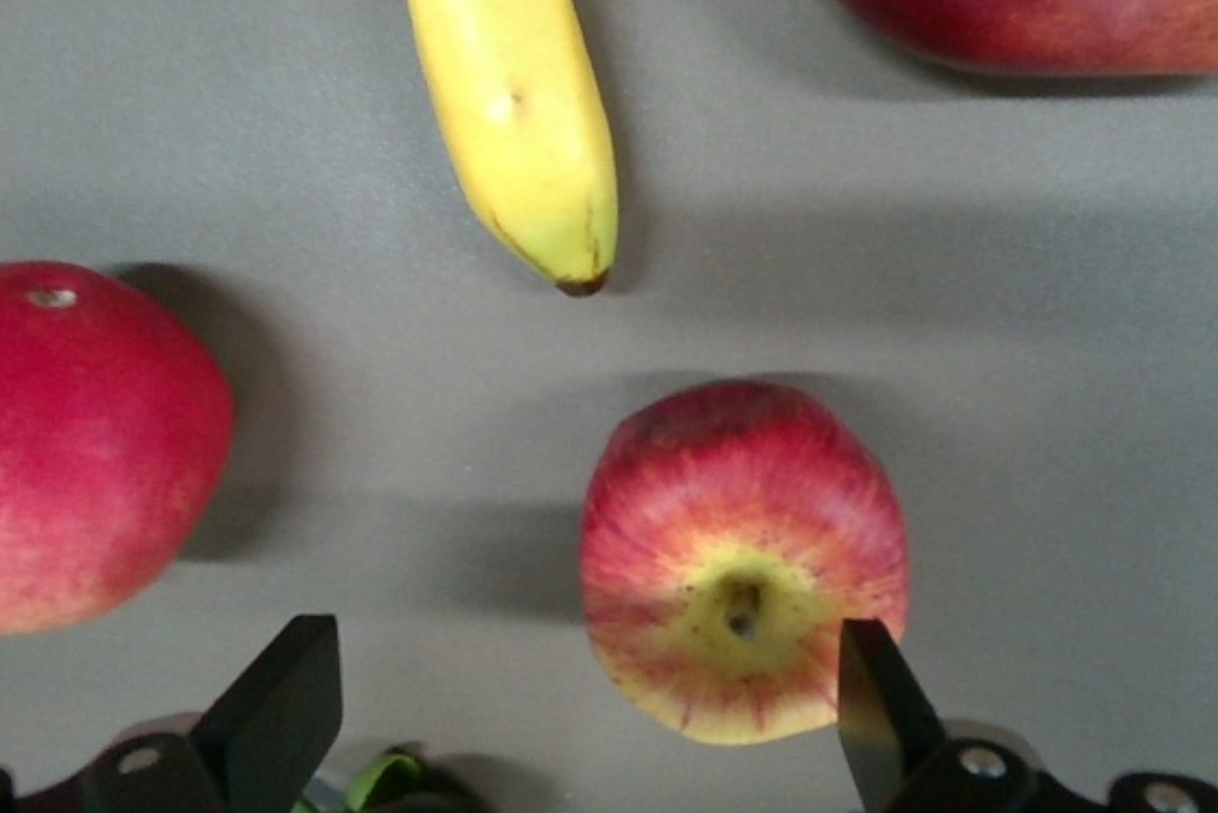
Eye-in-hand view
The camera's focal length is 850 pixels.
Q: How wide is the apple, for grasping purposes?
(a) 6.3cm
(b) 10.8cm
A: (a) 6.3cm
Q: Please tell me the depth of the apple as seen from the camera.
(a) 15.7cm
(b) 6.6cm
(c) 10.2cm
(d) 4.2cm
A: (a) 15.7cm
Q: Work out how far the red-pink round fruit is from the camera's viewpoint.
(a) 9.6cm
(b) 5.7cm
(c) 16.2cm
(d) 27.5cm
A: (c) 16.2cm
